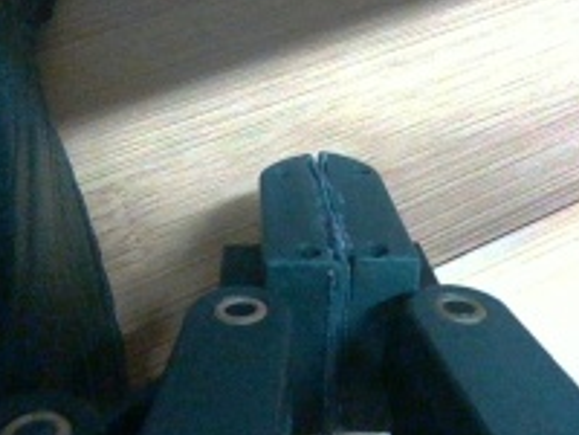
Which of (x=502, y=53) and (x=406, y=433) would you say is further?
(x=502, y=53)

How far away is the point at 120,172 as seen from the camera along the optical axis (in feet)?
0.40

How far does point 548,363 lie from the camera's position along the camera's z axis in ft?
0.21

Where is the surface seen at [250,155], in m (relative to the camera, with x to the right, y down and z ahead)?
(-0.008, -0.012, 0.125)

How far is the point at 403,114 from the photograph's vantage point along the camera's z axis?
13.2 centimetres

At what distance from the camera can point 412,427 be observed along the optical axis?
0.237 ft

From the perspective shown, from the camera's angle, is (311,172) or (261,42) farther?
(261,42)

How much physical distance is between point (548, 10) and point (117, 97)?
0.336 ft

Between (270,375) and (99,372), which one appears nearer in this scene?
(270,375)

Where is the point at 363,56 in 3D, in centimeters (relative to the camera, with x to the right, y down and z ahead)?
(1.6, -3.6, 14.0)

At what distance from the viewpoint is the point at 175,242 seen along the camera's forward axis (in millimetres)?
115

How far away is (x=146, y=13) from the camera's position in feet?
0.47

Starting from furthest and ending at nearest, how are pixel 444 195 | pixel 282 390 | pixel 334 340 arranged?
pixel 444 195 > pixel 334 340 > pixel 282 390

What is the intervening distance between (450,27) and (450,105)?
24mm

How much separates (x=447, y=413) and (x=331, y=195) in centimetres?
3.5

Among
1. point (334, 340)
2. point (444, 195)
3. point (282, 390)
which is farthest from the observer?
point (444, 195)

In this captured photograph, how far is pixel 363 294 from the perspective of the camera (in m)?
0.08

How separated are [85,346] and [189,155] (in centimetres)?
5.0

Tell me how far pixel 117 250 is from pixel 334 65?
0.205ft

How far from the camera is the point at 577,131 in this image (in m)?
0.13

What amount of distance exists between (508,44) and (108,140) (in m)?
0.09

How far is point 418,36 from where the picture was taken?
14.4cm

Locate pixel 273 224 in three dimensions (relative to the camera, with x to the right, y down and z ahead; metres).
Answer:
(-0.002, 0.001, 0.082)
